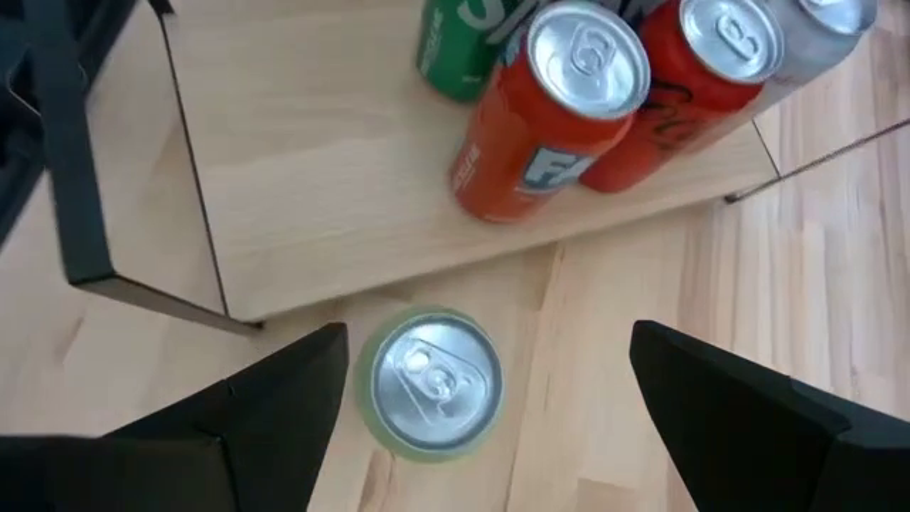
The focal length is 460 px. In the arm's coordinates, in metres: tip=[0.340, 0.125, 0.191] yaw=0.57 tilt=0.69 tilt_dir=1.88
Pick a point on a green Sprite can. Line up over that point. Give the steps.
Green Sprite can: pixel (428, 370)
Spot straight below the gripper: (437, 363)
Offset right in the image ≈ -0.004 m
Offset up in the image ≈ -0.004 m
Image right, in the arm's axes = (cos(yaw), sin(yaw)) = (cos(0.57), sin(0.57)) = (0.842, 0.540)
Image up, in the arm's axes = (-sin(yaw), cos(yaw)) = (-0.540, 0.842)
Move = offset right · image right + offset up · image up = -0.004 · (0.842, 0.540) + (-0.004) · (-0.540, 0.842) = (-0.001, -0.006) m
New position = tip + move = (0.340, 0.125) + (-0.001, -0.006) = (0.339, 0.119) m
Distance to move = √((-0.001)² + (-0.006)²) = 0.006 m
Lined up before moving (within 0.02 m)? 0.006 < 0.02, so yes
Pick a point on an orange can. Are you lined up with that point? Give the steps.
Orange can: pixel (566, 91)
Spot straight below the gripper: (437, 363)
Offset right in the image ≈ 0.043 m
Offset up in the image ≈ 0.102 m
Image right, in the arm's axes = (cos(yaw), sin(yaw)) = (cos(0.57), sin(0.57)) = (0.842, 0.540)
Image up, in the arm's axes = (-sin(yaw), cos(yaw)) = (-0.540, 0.842)
Move = offset right · image right + offset up · image up = 0.043 · (0.842, 0.540) + 0.102 · (-0.540, 0.842) = (-0.019, 0.109) m
New position = tip + move = (0.340, 0.125) + (-0.019, 0.109) = (0.321, 0.234) m
Distance to move = √((-0.019)² + 0.109²) = 0.111 m
Lined up (within 0.02 m)? 0.111 ≥ 0.02, so no
